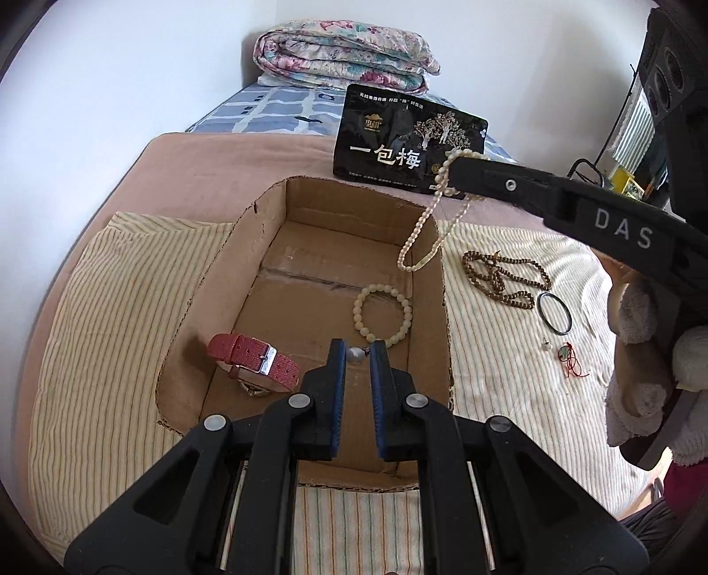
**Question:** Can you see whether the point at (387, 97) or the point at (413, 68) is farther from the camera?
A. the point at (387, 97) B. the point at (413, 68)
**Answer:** B

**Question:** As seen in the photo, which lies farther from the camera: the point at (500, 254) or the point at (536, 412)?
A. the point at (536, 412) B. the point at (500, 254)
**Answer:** B

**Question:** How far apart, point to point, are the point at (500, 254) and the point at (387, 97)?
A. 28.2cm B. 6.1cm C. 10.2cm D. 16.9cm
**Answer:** A

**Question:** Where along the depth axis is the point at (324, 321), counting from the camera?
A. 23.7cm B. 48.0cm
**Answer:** A

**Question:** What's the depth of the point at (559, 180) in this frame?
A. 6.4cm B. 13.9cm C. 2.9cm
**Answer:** A

